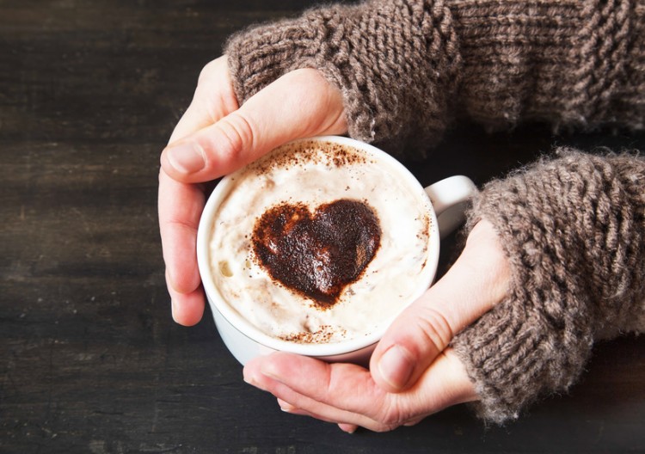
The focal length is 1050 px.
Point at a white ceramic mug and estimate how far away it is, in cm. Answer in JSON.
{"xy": [347, 350], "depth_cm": 42.2}
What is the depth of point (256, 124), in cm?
45.6
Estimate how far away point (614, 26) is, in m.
0.493
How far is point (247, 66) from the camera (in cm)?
48.4
